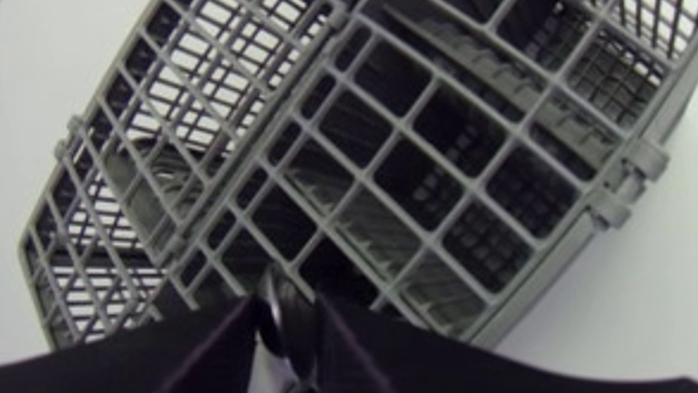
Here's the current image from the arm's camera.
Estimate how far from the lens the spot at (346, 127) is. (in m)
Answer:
0.134 m
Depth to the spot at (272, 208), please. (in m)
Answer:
0.136 m
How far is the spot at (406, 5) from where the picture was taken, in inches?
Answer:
4.8 in
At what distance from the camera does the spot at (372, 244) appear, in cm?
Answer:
12.1 cm
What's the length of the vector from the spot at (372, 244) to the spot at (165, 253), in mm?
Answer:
61 mm
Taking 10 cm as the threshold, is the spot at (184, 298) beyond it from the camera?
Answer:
Yes
